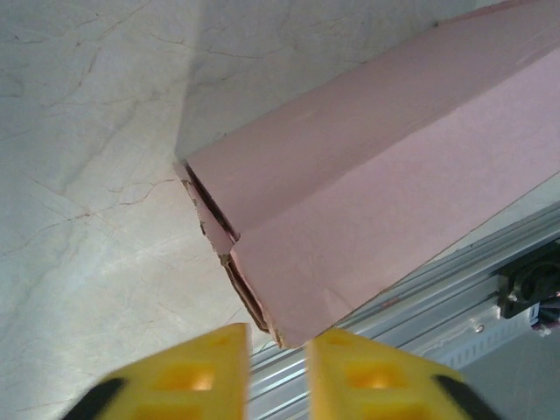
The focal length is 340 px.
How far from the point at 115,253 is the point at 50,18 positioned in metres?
0.13

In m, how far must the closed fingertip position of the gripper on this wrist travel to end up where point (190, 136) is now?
0.14

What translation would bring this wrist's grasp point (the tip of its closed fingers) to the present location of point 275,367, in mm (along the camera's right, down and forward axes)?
(-1, 97, 197)

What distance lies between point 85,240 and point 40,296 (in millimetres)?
43

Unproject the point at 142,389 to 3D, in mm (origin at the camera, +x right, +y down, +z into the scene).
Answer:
(-23, 31, 60)

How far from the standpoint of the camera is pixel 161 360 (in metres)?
0.07

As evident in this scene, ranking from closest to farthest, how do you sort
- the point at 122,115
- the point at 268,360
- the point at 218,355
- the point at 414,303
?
the point at 218,355 → the point at 122,115 → the point at 268,360 → the point at 414,303

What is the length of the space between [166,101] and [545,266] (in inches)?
16.37

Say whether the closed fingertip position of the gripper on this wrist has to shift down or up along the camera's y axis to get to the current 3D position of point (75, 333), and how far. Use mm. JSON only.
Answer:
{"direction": "down", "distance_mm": 43}

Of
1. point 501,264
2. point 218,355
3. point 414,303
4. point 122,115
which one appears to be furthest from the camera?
point 501,264

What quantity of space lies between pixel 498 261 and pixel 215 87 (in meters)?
0.34

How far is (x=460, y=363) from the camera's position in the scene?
15.63 inches

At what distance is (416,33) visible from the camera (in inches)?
9.09

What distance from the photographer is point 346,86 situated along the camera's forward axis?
0.624 ft

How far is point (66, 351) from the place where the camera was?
0.22 meters

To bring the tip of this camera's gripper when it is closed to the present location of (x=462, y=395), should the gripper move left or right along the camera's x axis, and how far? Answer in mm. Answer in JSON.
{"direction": "right", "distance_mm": 31}

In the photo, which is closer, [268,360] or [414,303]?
[268,360]

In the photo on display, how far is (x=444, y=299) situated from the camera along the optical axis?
0.34 m

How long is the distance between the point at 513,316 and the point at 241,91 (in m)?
0.40

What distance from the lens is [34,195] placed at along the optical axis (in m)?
0.18

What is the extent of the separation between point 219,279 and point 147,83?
0.13 m

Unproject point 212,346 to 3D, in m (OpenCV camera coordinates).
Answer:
(-0.014, 0.030, 0.076)

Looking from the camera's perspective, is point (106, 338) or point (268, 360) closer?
point (106, 338)

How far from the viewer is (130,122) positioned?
187 mm

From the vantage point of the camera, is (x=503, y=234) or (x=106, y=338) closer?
(x=106, y=338)

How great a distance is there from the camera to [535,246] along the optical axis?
1.219 feet

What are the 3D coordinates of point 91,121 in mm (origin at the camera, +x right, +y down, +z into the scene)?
(-97, -47, 180)
